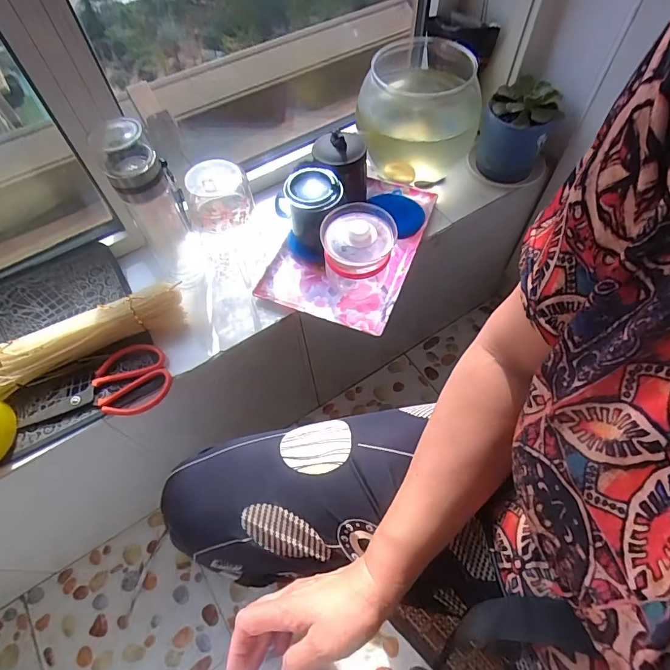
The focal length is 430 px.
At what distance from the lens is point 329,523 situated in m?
0.391

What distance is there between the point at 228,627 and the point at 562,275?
2.764 ft

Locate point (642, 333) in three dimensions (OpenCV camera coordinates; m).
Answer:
(0.136, -0.001, 0.189)

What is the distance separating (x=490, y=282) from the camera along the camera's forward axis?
3.348 ft

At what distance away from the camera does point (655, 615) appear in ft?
0.627

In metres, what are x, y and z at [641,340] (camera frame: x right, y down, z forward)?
(0.136, 0.003, 0.191)

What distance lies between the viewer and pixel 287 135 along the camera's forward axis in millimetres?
861

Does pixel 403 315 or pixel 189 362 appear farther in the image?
pixel 403 315

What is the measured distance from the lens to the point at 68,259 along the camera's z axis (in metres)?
0.655

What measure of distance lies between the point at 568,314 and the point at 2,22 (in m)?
0.579

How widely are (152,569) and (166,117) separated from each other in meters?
0.826

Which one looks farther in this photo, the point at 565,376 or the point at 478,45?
the point at 478,45

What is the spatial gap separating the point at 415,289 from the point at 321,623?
62.5cm

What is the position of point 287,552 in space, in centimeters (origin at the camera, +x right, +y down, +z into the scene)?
(-4.3, 19.9, 39.3)

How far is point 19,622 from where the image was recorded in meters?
0.784

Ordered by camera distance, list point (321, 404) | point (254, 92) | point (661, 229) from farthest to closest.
point (321, 404) > point (254, 92) > point (661, 229)

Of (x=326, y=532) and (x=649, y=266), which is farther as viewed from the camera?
(x=326, y=532)

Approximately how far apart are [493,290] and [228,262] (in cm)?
70.7

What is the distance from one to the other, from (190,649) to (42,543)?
34.5 cm

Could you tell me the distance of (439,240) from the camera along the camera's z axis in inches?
28.14

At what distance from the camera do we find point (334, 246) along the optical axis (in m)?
0.545

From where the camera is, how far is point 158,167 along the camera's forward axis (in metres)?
0.523

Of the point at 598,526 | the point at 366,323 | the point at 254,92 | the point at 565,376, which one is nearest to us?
the point at 598,526
